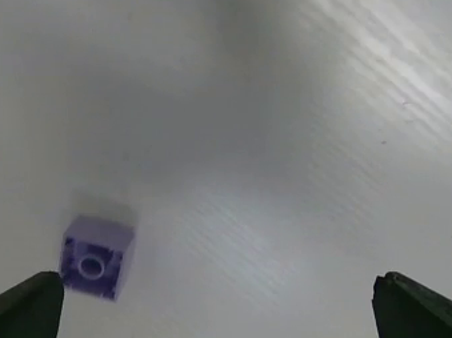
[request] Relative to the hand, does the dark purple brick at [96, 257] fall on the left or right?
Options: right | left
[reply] left
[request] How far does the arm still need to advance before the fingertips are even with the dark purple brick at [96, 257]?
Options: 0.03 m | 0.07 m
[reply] 0.07 m
